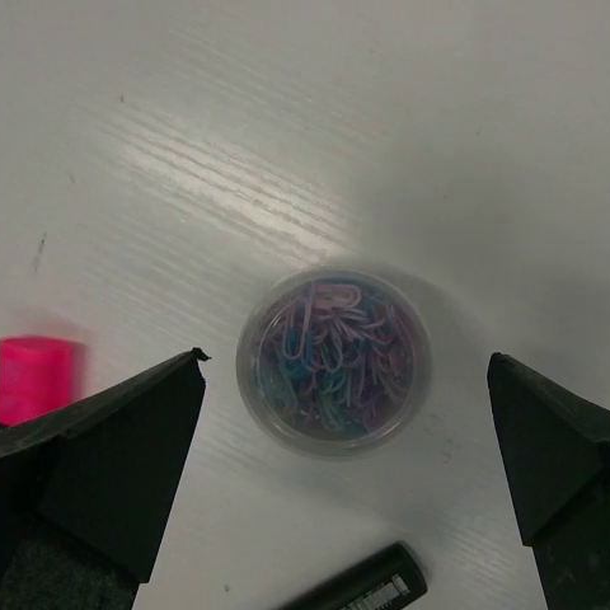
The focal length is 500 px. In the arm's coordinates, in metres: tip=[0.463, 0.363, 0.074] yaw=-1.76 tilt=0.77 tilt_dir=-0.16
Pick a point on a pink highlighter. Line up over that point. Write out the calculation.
Pink highlighter: pixel (34, 365)
Spot straight below the gripper: (343, 365)
Error right in the picture ≈ -0.119 m
Error up in the picture ≈ -0.010 m
Picture right, in the arm's axes = (cos(yaw), sin(yaw)) = (cos(-1.76), sin(-1.76)) = (-0.188, -0.982)
Picture up, in the arm's axes = (-sin(yaw), cos(yaw)) = (0.982, -0.188)
Move = error right × picture right + error up × picture up = -0.119 × (-0.188, -0.982) + (-0.010) × (0.982, -0.188) = (0.013, 0.119) m
Goal = tip + move = (0.463, 0.363) + (0.013, 0.119) = (0.476, 0.482) m
Length of the move = √(0.013² + 0.119²) = 0.120 m
Lined up before the move (within 0.02 m)? 0.120 ≥ 0.02, so no
